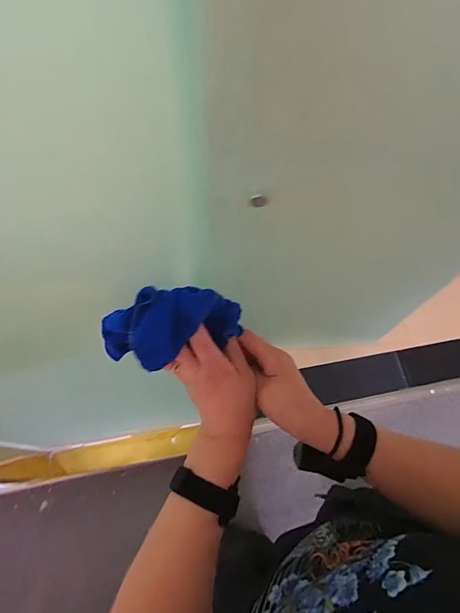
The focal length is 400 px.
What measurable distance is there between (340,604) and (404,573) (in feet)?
0.139

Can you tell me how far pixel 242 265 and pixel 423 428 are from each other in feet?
2.878

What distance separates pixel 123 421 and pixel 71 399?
17.1 cm

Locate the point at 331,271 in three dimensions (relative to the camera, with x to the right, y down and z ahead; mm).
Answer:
(219, -75, 866)

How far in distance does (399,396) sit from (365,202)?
83.2 centimetres

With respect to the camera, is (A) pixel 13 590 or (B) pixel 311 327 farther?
(A) pixel 13 590

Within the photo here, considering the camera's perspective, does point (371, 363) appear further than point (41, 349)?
Yes

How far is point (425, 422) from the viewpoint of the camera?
4.332 feet

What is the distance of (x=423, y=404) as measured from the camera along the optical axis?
4.368 ft

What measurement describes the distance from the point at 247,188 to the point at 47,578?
126.6cm

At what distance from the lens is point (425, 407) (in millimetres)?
1329

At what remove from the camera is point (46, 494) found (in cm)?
122.8

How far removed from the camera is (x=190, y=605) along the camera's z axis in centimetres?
32.5

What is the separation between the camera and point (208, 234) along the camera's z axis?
0.907 m

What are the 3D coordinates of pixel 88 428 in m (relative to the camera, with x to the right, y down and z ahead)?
(-0.411, 0.355, 1.159)

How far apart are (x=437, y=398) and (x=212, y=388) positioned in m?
1.217

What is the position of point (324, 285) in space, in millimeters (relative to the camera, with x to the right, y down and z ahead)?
(208, -47, 884)

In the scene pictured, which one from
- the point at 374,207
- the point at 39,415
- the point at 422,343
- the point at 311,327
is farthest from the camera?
the point at 422,343

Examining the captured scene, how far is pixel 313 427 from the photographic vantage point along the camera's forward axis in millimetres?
385

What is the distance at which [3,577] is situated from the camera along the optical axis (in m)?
1.190

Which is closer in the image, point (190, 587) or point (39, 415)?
point (190, 587)

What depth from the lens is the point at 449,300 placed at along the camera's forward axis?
1452 mm

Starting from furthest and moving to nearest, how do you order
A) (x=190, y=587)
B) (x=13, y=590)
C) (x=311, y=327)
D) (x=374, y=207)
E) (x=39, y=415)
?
(x=13, y=590), (x=39, y=415), (x=311, y=327), (x=374, y=207), (x=190, y=587)
